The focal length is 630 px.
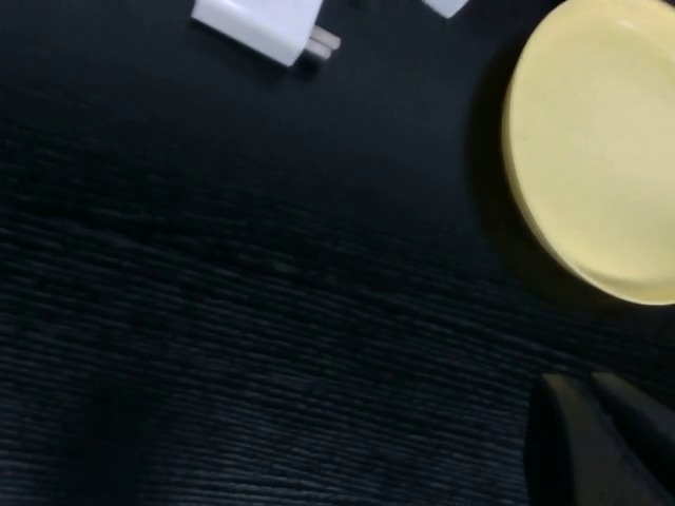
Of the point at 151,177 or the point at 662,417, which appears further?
the point at 151,177

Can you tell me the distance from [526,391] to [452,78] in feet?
0.604

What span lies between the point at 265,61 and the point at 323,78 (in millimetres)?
32

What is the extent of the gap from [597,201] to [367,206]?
15.5 cm

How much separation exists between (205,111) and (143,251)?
0.076 m

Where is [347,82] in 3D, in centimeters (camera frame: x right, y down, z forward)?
(0.7, -9.7, 34.5)

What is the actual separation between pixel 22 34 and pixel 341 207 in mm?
168

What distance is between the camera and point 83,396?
278 millimetres

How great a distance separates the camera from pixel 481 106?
375 millimetres

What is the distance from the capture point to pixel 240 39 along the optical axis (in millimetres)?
318

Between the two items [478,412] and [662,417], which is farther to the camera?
[478,412]

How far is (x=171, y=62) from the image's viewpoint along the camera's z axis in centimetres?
31.1

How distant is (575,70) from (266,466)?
0.301 m

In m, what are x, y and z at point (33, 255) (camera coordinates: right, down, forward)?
(-0.130, -0.003, 0.278)

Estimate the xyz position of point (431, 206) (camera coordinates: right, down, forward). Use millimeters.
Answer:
(54, -31, 353)

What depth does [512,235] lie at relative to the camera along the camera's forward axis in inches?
14.52

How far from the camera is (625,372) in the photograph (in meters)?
0.385

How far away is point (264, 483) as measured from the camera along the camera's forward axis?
11.84 inches

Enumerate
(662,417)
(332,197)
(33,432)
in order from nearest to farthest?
1. (662,417)
2. (33,432)
3. (332,197)

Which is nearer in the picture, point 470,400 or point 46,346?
point 46,346

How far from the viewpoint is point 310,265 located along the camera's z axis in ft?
1.059

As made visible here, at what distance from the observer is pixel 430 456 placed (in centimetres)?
33.3

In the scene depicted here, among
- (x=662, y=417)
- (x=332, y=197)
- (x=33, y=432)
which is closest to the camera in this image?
(x=662, y=417)
